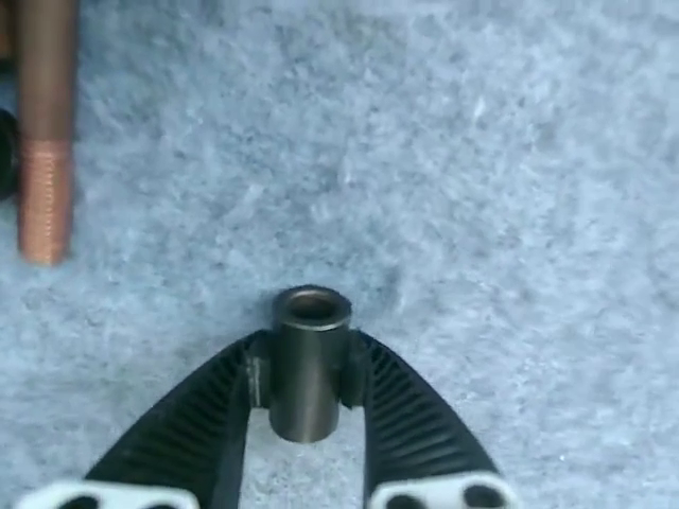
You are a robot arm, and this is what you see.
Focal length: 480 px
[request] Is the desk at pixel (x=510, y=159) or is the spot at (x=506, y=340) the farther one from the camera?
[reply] The spot at (x=506, y=340)
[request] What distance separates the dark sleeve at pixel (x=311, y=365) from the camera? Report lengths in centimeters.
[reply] 10.9 cm
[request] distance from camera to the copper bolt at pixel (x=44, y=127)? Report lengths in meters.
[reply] 0.095 m
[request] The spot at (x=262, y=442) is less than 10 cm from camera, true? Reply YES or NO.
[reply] NO
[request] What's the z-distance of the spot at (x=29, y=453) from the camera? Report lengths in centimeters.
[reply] 14.6 cm
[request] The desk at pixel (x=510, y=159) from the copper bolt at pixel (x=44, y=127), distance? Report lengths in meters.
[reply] 0.096 m
